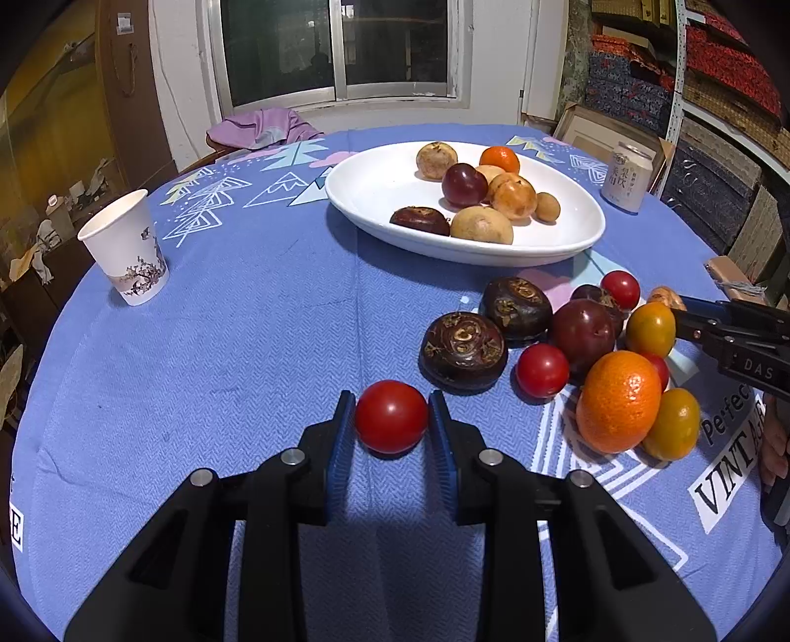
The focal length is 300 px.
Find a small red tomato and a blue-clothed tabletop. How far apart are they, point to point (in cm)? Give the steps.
Small red tomato: at (391, 416), depth ≈ 11.0 cm
Blue-clothed tabletop: at (198, 346), depth ≈ 16.6 cm
Gap across the image ≈ 12.5 cm
Depth gap = 16.6 − 11.0 = 5.6 cm
Total distance = √(gap across the image² + depth gap²) = √(12.5² + 5.6²) = 13.7 cm
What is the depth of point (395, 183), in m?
0.296
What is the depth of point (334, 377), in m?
0.152
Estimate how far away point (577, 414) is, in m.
0.115
